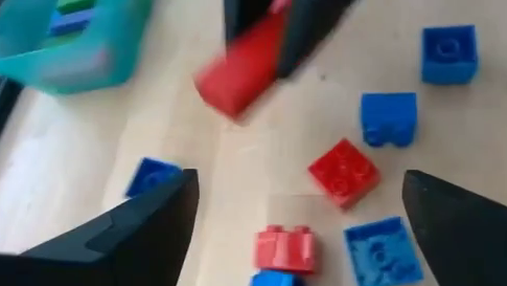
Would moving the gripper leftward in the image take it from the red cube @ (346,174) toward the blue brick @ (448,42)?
no
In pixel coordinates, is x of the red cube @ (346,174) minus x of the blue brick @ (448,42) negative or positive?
negative
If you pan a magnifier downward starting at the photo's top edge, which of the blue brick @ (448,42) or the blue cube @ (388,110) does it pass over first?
the blue brick
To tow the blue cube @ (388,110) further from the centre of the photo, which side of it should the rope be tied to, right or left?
right
